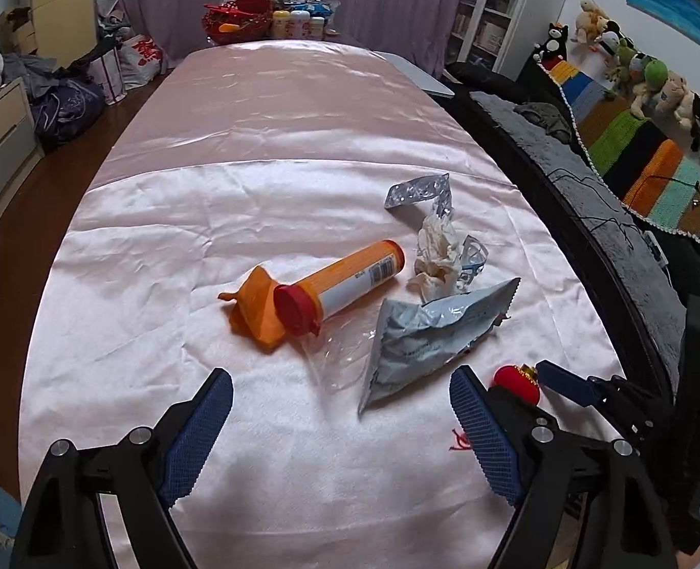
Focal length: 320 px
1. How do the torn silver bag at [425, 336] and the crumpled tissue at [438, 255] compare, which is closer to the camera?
The torn silver bag.
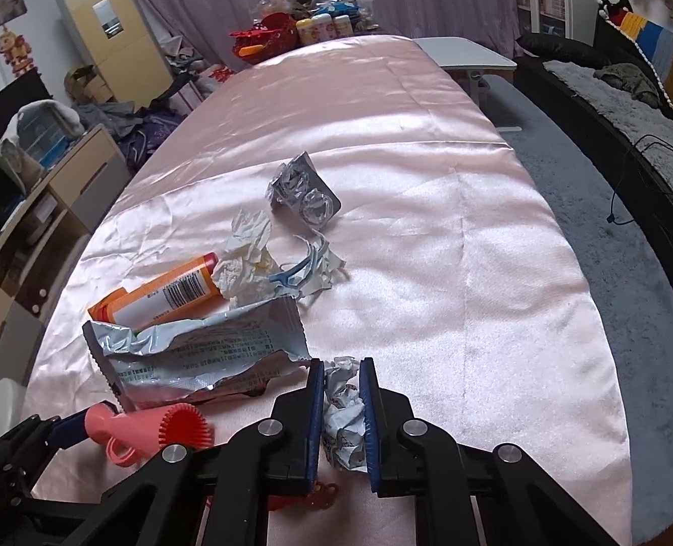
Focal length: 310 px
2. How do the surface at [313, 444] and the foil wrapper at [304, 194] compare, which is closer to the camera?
The surface at [313, 444].
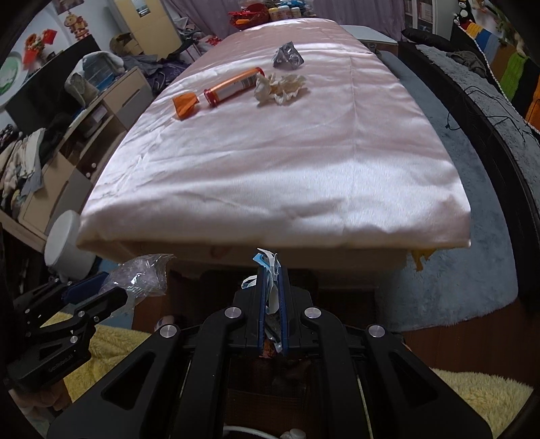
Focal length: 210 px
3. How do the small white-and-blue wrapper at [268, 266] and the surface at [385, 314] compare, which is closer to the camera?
The small white-and-blue wrapper at [268, 266].
